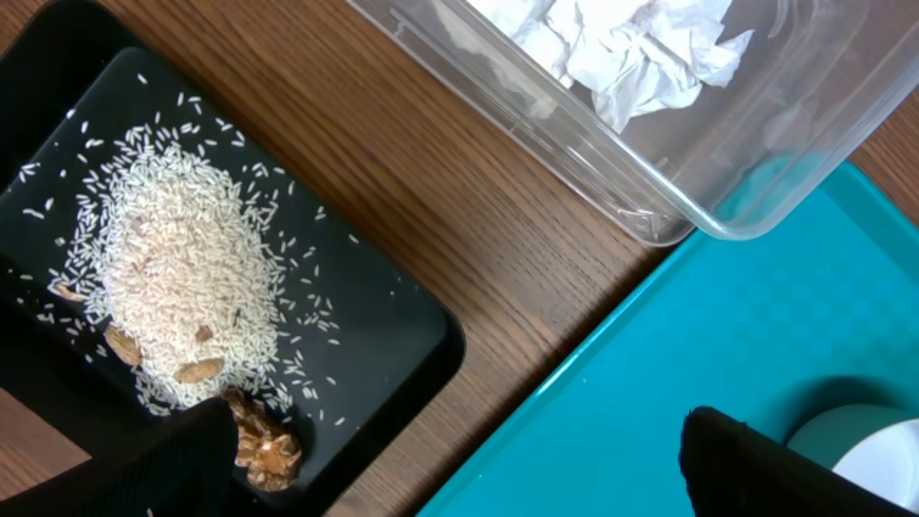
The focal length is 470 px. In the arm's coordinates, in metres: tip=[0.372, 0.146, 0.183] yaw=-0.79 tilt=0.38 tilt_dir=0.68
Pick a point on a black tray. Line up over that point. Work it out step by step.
Black tray: pixel (75, 62)
Where the gripper would land: (447, 291)
Error right in the image ≈ -0.203 m
Error up in the image ≈ 0.126 m
Image right, in the arm's axes = (cos(yaw), sin(yaw)) = (cos(-0.79), sin(-0.79)) = (0.704, -0.710)
Image up, in the arm's axes = (-sin(yaw), cos(yaw)) = (0.710, 0.704)
Move = error right · image right + error up · image up = -0.203 · (0.704, -0.710) + 0.126 · (0.710, 0.704) = (-0.053, 0.233) m
New position = tip + move = (0.372, 0.146) + (-0.053, 0.233) = (0.319, 0.379) m
Length of the move = √((-0.053)² + 0.233²) = 0.239 m
Already lined up (within 0.02 m)? 0.239 ≥ 0.02, so no
